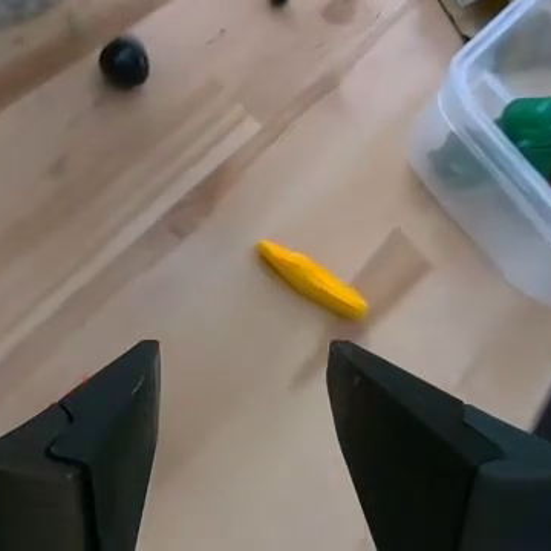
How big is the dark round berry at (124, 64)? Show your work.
Real size ~ 2.4 cm
Edge pixels: (124, 37), (124, 88)
Apparent size = 88 - 37 = 51 px
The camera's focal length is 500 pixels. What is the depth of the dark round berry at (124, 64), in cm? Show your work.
Distance from the camera = focal length * real size / apparent size = 500 * 2.4 / 51 = 23.5 cm
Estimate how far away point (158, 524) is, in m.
0.211
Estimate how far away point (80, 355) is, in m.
0.219
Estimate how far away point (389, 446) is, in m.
0.079
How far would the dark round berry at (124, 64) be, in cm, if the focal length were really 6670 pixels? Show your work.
Distance from the camera = focal length * real size / apparent size = 6670 * 2.4 / 51 = 313.9 cm
